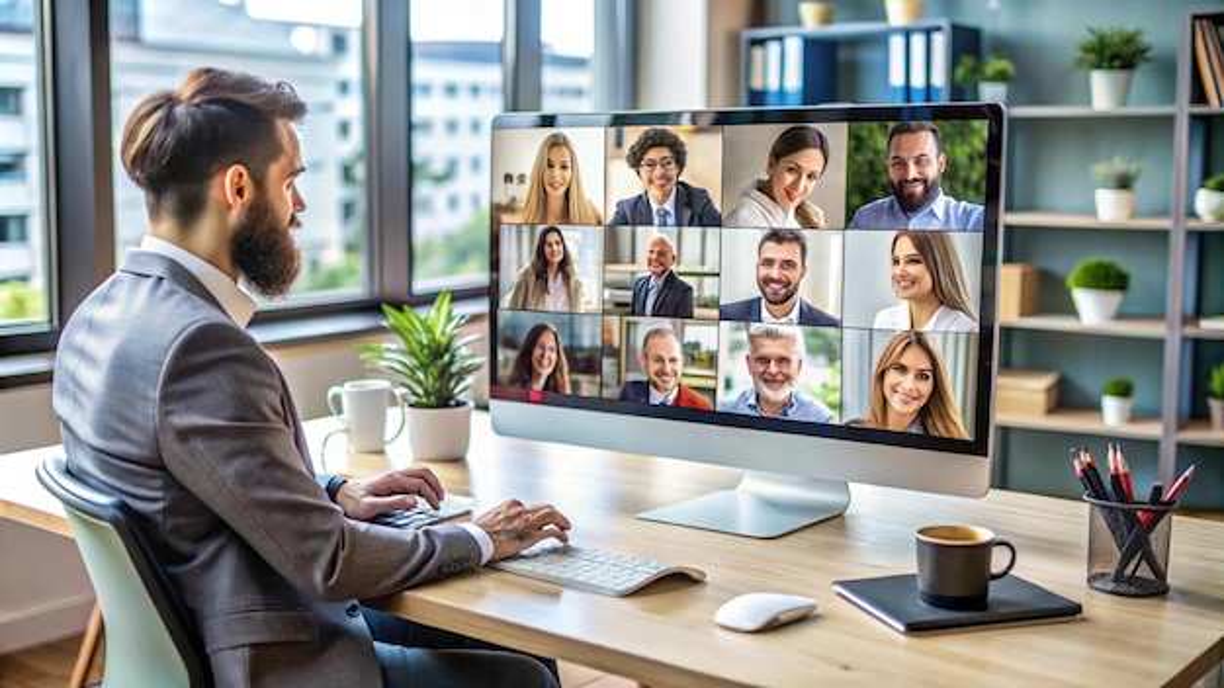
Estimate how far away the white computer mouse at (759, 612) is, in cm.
152.7
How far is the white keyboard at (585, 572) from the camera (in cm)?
170.6
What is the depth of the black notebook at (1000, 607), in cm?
157.0
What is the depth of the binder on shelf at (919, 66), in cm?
474.2
